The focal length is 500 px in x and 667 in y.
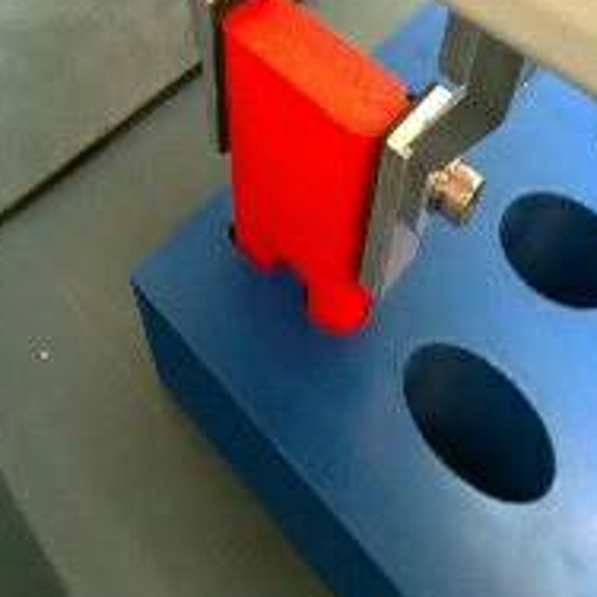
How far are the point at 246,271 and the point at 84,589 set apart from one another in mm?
101

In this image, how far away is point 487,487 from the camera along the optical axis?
7.24 inches

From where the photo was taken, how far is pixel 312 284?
0.495 feet

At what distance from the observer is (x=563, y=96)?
0.742ft

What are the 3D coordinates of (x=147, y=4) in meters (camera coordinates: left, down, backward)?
(0.090, -0.132, -0.291)

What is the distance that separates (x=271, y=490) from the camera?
0.169 metres

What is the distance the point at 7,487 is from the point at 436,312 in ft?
0.547

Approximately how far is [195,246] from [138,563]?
0.088 metres

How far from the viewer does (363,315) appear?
0.162m

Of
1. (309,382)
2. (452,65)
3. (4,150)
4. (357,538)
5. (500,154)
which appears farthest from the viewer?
(4,150)

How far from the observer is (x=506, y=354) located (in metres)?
0.160

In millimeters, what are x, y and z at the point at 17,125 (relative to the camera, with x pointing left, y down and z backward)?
(148, -68, -251)

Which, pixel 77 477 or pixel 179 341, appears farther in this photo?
pixel 77 477

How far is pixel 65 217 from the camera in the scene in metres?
0.255

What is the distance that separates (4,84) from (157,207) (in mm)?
92

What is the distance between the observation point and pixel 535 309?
0.552ft

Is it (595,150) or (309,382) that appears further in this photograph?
(595,150)

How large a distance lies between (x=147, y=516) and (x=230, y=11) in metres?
0.135

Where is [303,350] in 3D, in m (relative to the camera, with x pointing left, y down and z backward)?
(-0.001, 0.012, -0.159)

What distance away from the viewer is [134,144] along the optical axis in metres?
0.283

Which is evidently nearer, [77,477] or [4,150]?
[77,477]

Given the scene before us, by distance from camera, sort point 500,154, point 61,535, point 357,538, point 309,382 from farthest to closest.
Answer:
point 500,154, point 61,535, point 309,382, point 357,538

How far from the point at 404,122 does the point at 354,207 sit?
0.021 m
